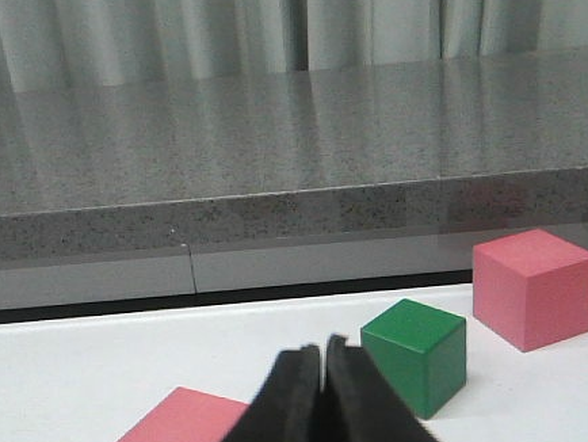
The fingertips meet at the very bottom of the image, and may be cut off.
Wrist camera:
the green cube near (415, 342) along-axis distance ahead of gripper: 25 centimeters
the green cube near (415, 342) side relative to gripper (left/right): right
